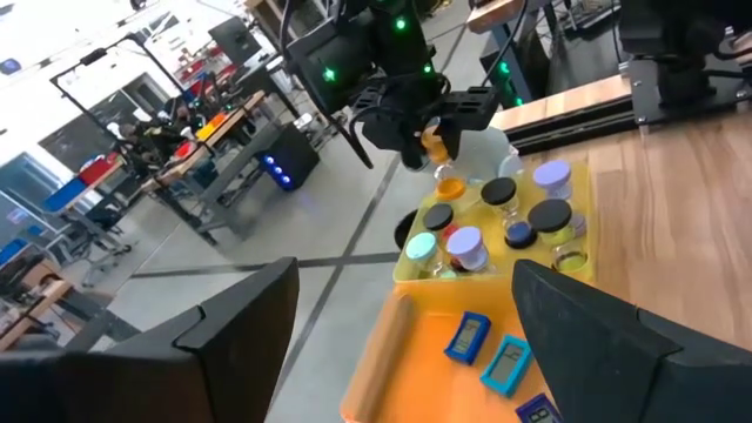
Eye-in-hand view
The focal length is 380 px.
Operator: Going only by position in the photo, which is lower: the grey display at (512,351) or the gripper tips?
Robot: the grey display at (512,351)
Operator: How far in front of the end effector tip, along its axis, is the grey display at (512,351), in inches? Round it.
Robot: ~10 in
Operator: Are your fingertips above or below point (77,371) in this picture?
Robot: above
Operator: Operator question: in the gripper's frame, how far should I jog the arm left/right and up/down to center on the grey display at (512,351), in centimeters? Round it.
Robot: 14 cm to the right / 23 cm down
